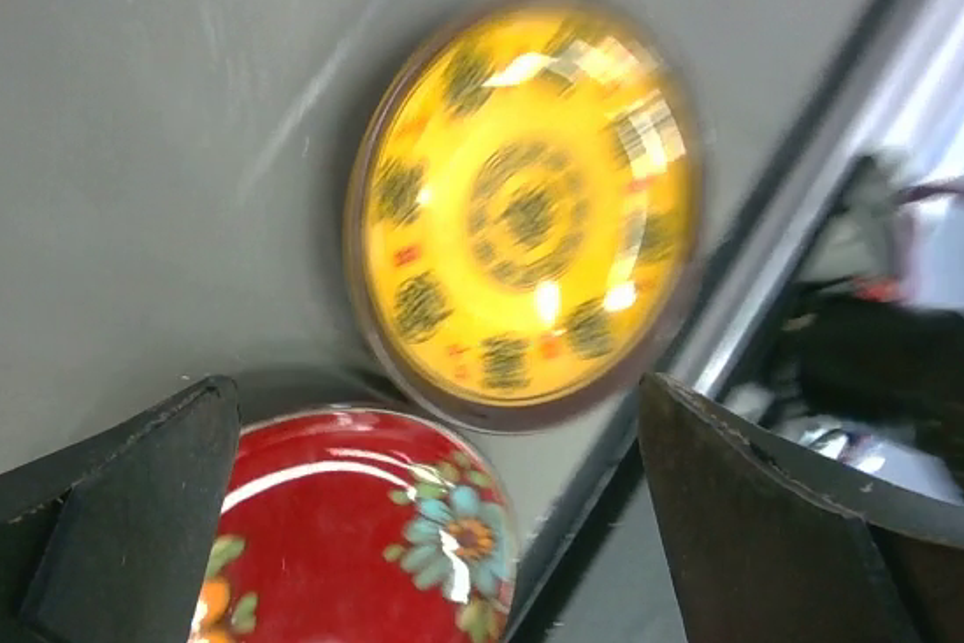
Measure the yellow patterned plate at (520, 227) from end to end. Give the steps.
Real size ≈ 15.2 cm
Edge pixels: (522, 4), (522, 429)
Apparent size = 429 - 4 = 425 px
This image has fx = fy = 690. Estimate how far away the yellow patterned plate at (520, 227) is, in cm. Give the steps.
Depth = focal length * real size / apparent size = 690 * 15.2 / 425 = 24.7 cm
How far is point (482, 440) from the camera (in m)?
0.266
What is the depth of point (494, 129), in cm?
23.6
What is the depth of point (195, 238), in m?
0.199
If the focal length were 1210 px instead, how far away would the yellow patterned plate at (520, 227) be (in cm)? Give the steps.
Depth = focal length * real size / apparent size = 1210 * 15.2 / 425 = 43.3 cm
